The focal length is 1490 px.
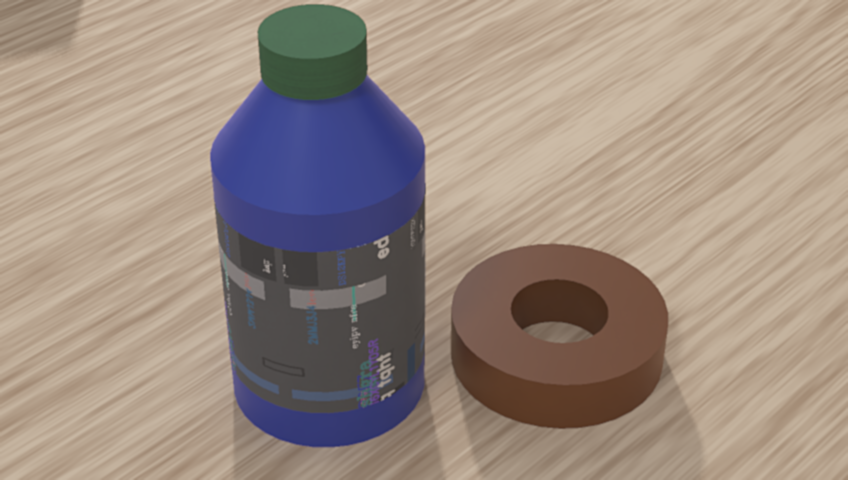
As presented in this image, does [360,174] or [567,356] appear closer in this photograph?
[360,174]

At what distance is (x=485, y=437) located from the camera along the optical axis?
1.534ft

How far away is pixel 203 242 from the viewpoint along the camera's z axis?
0.546 metres

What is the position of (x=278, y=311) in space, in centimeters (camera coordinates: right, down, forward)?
(-4.2, 2.1, 43.2)

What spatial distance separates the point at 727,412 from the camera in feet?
1.564

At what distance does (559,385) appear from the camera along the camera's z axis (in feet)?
1.507

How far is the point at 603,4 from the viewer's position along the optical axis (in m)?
0.688

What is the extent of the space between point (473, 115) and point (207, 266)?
140 mm

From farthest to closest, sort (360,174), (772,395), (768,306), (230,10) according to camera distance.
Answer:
1. (230,10)
2. (768,306)
3. (772,395)
4. (360,174)

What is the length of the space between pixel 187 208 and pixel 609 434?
18.9 centimetres

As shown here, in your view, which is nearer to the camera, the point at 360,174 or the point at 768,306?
the point at 360,174

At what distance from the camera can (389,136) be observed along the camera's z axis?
0.418 m

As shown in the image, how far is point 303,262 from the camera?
419 mm

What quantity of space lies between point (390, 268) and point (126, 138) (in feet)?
0.681

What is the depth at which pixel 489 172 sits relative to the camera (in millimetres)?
581

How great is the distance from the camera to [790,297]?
0.522 metres

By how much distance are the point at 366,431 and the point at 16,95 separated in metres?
0.252

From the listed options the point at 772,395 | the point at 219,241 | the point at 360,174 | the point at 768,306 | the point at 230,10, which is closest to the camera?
the point at 360,174

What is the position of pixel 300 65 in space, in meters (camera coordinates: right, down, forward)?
(-0.033, -0.047, 0.398)

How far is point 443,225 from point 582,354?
0.339ft

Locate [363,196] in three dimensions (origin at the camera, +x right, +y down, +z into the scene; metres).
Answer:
(-0.017, -0.012, 0.411)

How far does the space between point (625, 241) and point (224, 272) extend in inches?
6.63

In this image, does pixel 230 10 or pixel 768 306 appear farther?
pixel 230 10
